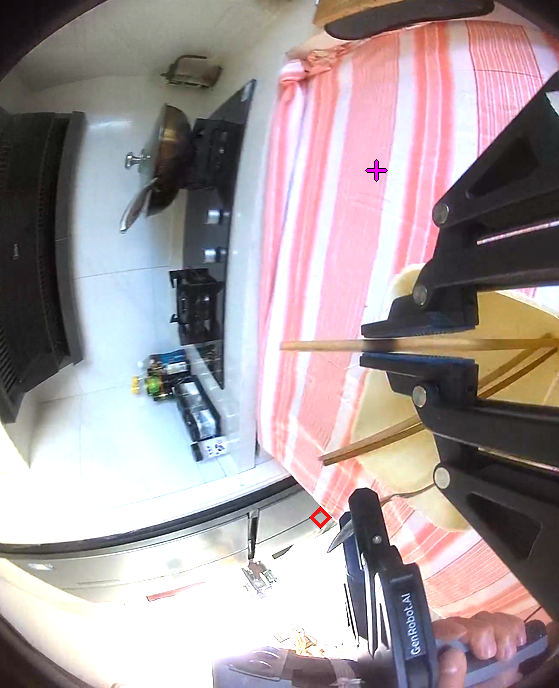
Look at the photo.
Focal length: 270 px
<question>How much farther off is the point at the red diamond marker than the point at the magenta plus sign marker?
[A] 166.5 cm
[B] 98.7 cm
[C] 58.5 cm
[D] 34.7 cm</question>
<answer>[B] 98.7 cm</answer>
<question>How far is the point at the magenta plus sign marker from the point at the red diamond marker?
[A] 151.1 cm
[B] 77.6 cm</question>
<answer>[A] 151.1 cm</answer>
